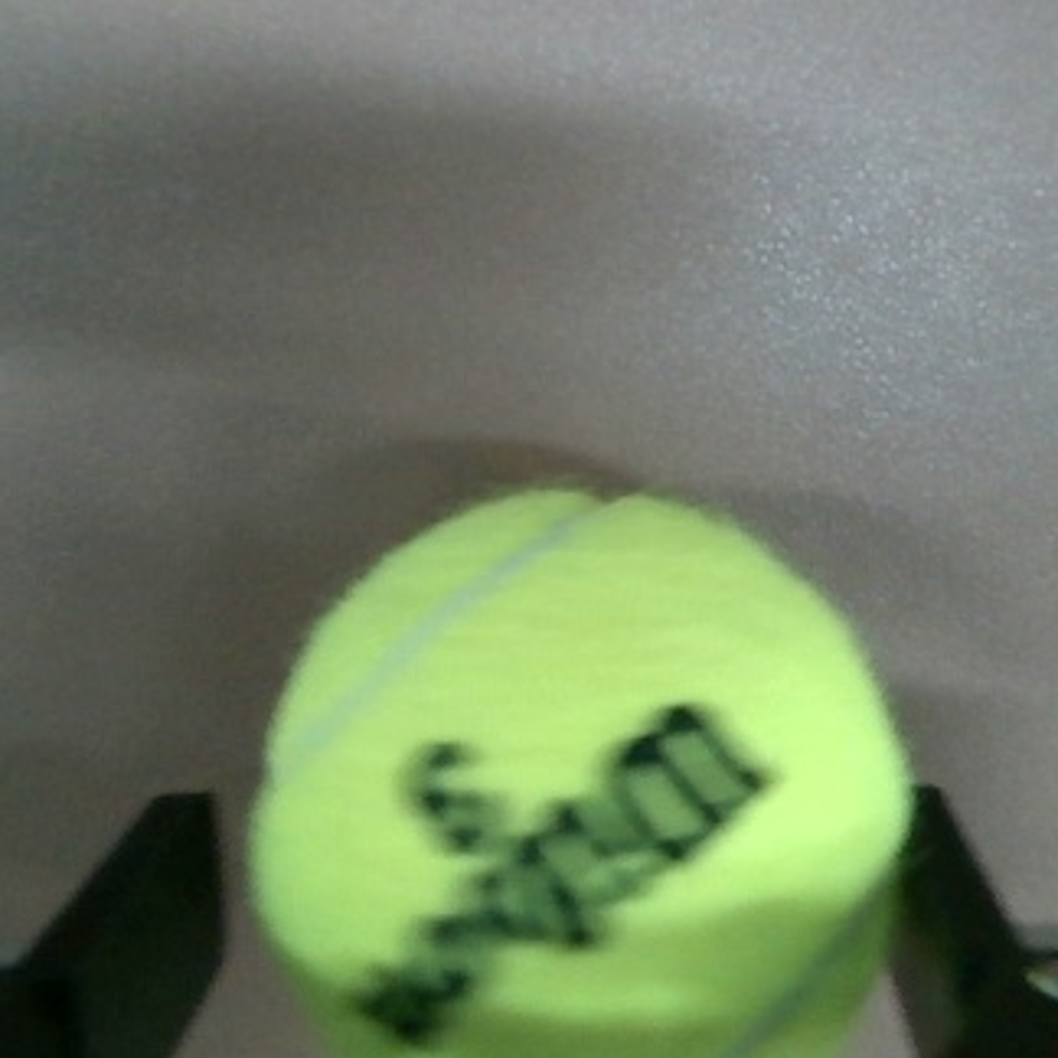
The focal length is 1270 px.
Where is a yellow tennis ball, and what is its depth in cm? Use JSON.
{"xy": [579, 821], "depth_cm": 11.5}
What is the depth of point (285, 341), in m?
0.161
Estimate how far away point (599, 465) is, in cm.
16.7
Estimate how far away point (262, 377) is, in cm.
16.1
